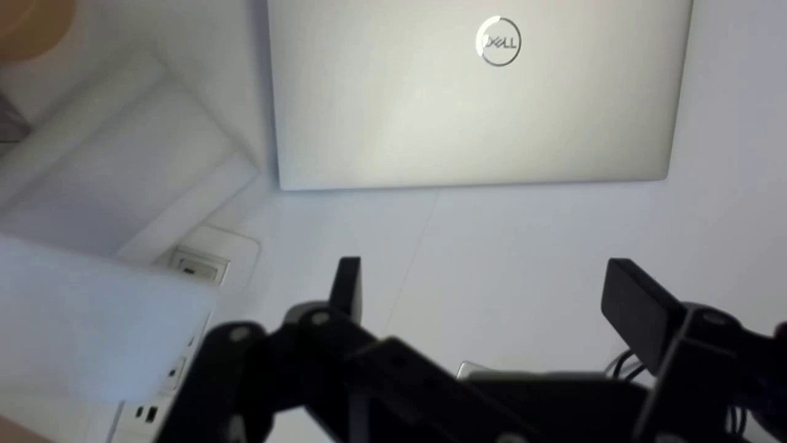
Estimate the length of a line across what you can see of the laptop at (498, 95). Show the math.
True span ≈ 34.8 cm
Opposite edges: (273, 95), (679, 95)
Span in the image = 679 - 273 = 406 px
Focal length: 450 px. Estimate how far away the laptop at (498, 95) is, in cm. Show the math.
Distance = focal length × true span / span in the image = 450 × 34.8 / 406 = 38.6 cm
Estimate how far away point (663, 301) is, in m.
0.13
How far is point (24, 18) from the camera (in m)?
0.27
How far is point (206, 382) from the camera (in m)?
0.09
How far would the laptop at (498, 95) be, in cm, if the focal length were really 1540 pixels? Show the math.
Distance = focal length × true span / span in the image = 1540 × 34.8 / 406 = 132.0 cm
